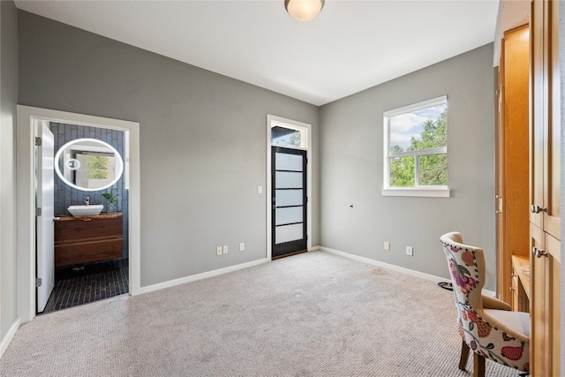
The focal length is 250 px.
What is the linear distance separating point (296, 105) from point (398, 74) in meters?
1.72

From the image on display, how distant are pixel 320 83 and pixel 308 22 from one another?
1445 mm

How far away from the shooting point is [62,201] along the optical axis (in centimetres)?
389

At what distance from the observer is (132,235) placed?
282 centimetres

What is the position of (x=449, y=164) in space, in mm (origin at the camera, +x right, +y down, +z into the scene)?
(2089, -298, 3078)

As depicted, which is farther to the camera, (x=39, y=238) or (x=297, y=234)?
(x=297, y=234)

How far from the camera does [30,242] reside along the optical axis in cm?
231

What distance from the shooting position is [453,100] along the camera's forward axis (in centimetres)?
304

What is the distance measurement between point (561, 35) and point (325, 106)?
4.19 metres

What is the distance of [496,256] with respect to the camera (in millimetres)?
2641

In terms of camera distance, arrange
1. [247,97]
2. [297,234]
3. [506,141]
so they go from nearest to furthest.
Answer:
[506,141]
[247,97]
[297,234]

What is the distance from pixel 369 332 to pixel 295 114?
3.54 metres

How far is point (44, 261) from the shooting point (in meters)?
2.56

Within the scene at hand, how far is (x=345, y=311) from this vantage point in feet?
8.05

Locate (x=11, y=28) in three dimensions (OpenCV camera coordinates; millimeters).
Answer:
(-2333, -1378, 2125)

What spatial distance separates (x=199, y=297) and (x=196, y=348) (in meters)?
0.91

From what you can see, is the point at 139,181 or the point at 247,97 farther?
the point at 247,97

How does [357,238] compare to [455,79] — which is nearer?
[455,79]

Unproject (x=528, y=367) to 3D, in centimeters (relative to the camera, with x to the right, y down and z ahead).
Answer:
(124, 90, 124)

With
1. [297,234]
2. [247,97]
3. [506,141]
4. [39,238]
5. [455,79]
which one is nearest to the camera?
[506,141]

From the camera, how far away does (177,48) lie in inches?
113

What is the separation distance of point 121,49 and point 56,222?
8.25 ft

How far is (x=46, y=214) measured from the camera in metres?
2.63
